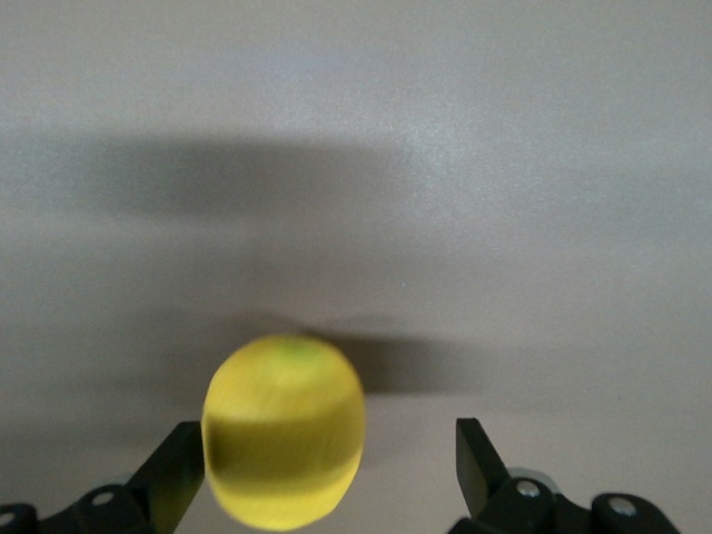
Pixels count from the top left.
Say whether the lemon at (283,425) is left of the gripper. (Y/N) Y
